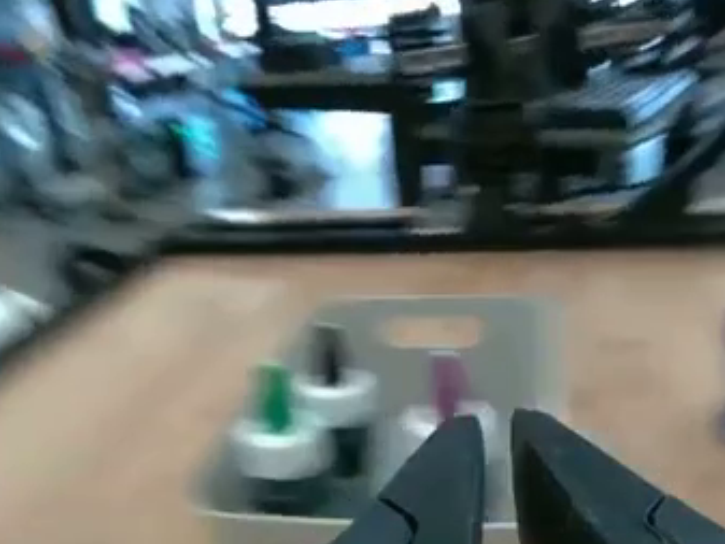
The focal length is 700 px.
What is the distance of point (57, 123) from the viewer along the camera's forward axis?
4472 millimetres

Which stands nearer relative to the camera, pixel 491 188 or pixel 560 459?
pixel 560 459

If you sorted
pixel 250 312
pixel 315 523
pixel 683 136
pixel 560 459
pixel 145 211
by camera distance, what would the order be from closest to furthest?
1. pixel 560 459
2. pixel 315 523
3. pixel 250 312
4. pixel 683 136
5. pixel 145 211

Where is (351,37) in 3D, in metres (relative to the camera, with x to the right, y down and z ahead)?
(-0.017, -0.435, 1.327)

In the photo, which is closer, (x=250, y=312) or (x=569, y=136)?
(x=250, y=312)

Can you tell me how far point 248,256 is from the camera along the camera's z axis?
0.78m

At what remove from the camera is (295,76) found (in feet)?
4.18

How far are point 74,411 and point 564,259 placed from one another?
1.509 ft

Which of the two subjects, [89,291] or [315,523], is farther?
[89,291]

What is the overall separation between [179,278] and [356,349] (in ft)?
1.23

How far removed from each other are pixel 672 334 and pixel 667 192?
229mm

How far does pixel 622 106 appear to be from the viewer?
0.96 metres

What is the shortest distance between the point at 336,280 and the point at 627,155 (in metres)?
0.47

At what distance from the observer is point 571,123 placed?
3.092 ft

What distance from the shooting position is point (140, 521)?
1.235 feet

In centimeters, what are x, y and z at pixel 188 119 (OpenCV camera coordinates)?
(-106.6, -94.1, 448.2)

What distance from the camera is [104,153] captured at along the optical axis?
4529 millimetres

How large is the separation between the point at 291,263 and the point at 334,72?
2.038 feet

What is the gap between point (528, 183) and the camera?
0.73m

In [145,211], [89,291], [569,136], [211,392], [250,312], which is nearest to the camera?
[211,392]

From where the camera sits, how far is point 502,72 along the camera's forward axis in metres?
0.43

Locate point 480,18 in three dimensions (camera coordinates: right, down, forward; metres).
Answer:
(0.074, -0.156, 0.431)

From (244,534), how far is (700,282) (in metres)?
0.49
